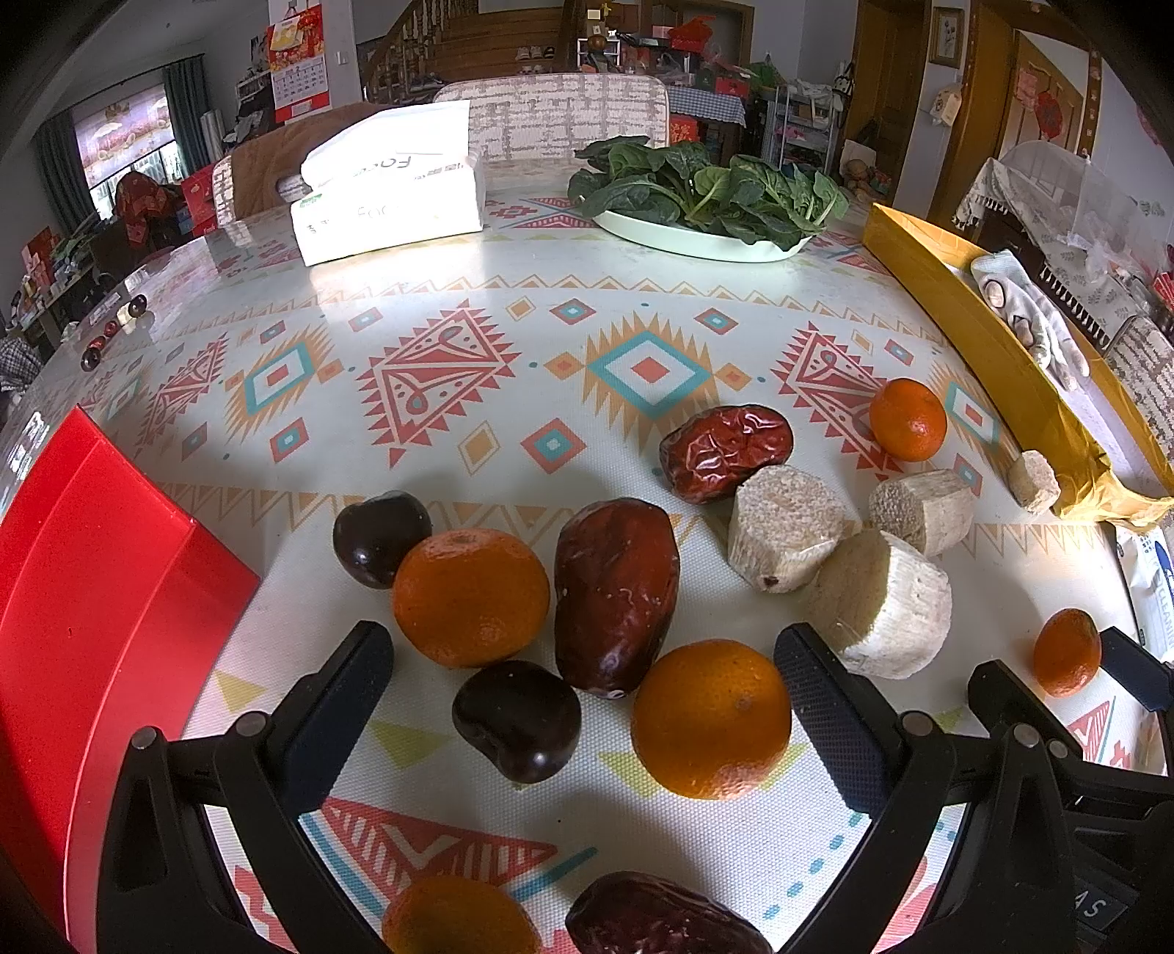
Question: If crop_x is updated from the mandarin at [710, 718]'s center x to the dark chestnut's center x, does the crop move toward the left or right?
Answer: left

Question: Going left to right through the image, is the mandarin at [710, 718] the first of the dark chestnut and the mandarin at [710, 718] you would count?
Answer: no

